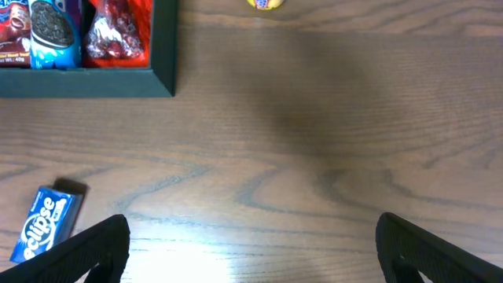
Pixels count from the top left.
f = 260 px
Prompt: Which way should the wrist camera pan, right or left, to bring the blue mint packet @ (48, 225) to the middle of the image?
a. left
b. right
Response: a. left

Prompt: Which answer, right or left, is the true side of the gripper where the red pouch @ (118, 38) sits in the camera view?
a. right
b. left
Response: b. left

Prompt: If a gradient fades the image to black at its bottom edge, which of the red pouch @ (118, 38) or the blue mint packet @ (48, 225) would be dimmed more?
a. the blue mint packet
b. the red pouch
Response: a. the blue mint packet

